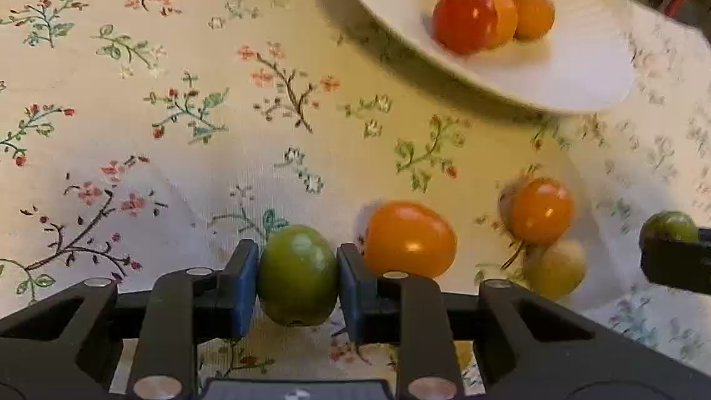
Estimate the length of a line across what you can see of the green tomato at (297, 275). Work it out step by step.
Real span ≈ 3.2 cm
Opposite edges: (295, 326), (301, 225)
Apparent span = √((301 - 295)² + (326 - 225)²) = 101 px
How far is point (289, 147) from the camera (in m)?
0.211
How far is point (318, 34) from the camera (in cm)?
26.4
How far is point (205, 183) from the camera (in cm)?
19.4
